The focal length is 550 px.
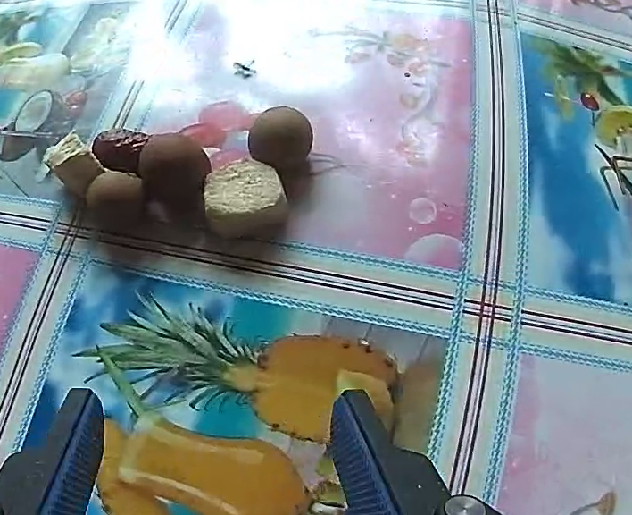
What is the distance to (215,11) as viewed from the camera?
243 millimetres

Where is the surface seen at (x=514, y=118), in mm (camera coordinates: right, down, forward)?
(80, -54, 204)

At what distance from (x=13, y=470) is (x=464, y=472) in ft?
0.406

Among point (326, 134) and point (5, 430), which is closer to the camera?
point (5, 430)

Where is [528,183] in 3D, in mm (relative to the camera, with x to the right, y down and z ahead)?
(79, -27, 191)

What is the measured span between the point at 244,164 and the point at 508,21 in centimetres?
14.6

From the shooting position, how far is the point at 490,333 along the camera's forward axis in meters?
0.169

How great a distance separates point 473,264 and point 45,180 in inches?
6.62

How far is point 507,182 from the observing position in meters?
0.192

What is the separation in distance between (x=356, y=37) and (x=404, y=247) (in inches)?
4.02

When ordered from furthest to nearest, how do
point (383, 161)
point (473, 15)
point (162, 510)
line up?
1. point (473, 15)
2. point (383, 161)
3. point (162, 510)

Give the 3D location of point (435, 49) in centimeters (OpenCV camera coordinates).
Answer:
(5.4, -8.8, 22.2)

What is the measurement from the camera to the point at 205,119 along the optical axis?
211mm

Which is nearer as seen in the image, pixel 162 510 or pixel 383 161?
pixel 162 510

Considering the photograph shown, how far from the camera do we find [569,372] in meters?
0.162

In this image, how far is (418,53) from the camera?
22.2cm

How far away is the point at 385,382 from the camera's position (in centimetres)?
16.5

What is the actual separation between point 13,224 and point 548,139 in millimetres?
215

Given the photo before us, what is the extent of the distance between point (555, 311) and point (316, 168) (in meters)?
0.098

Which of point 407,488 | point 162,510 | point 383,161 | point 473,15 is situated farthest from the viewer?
point 473,15

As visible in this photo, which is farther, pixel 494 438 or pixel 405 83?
pixel 405 83

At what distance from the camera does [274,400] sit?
0.164 metres

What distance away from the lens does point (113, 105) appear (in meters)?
0.220
